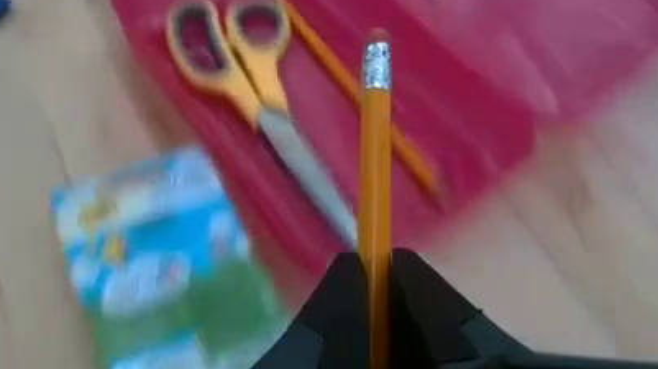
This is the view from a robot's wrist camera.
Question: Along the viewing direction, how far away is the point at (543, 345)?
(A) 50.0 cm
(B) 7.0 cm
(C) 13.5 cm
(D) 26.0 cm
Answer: D

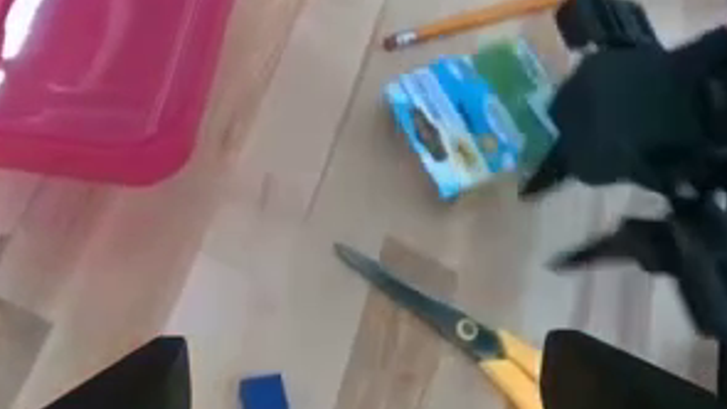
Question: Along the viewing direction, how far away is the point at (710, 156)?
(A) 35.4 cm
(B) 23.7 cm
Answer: A

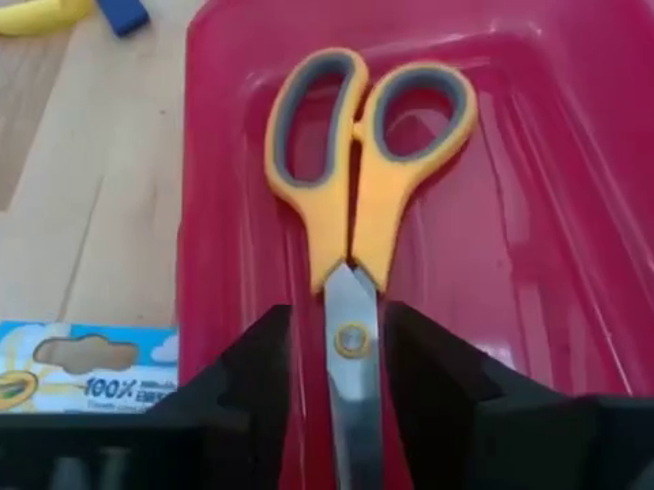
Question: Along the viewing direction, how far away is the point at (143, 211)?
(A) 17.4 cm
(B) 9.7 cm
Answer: A

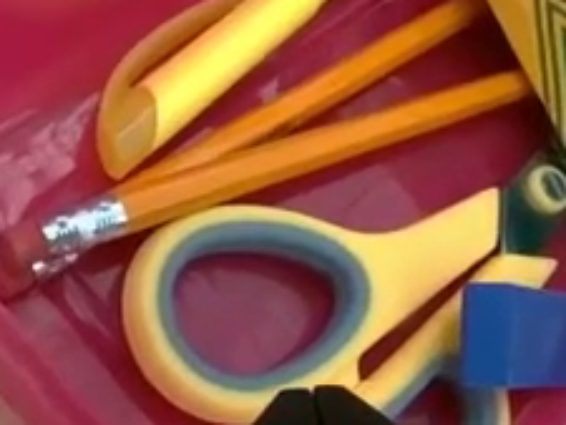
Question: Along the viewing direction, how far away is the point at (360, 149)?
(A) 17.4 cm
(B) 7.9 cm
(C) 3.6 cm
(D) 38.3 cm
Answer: A

